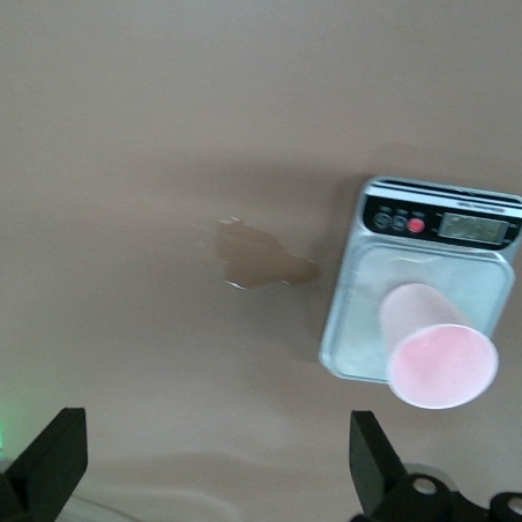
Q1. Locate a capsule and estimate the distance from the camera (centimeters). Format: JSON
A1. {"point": null, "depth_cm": null}

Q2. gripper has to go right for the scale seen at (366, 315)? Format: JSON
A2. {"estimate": true}

